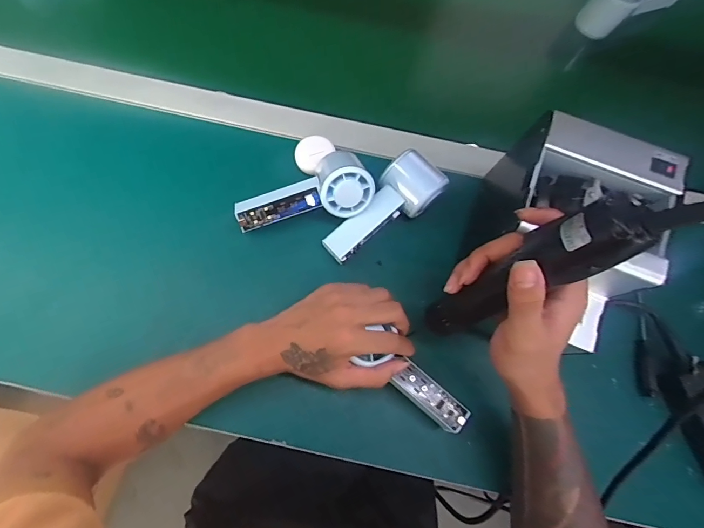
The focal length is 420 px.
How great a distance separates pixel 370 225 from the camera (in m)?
0.466

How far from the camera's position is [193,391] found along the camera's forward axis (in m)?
0.370

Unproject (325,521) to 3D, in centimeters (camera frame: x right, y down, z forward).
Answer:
(-3.5, 31.6, 51.2)

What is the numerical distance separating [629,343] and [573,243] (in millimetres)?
290

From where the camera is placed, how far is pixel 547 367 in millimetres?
336

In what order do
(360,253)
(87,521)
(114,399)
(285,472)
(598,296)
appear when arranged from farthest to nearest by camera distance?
(285,472)
(360,253)
(598,296)
(114,399)
(87,521)

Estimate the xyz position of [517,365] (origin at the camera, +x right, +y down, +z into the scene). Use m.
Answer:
(0.123, 0.077, 0.329)

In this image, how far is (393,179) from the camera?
0.476 m

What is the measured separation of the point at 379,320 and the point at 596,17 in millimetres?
520

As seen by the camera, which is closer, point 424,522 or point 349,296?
point 349,296

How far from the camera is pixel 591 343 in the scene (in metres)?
0.399

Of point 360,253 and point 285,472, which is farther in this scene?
point 285,472

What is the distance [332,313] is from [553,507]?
0.245 meters

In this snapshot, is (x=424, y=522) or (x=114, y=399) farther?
(x=424, y=522)

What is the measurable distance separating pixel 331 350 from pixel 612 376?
0.313 meters

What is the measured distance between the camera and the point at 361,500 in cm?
53.1

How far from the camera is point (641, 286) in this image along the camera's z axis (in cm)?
37.0

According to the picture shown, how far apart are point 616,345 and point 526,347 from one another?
22.5 cm

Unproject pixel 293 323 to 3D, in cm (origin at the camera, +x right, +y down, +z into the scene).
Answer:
(-5.7, 5.7, 39.7)

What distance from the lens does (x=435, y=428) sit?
0.443m

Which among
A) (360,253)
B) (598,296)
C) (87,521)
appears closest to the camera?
(87,521)

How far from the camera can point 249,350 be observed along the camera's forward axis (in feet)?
1.284

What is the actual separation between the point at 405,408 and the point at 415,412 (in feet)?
0.035
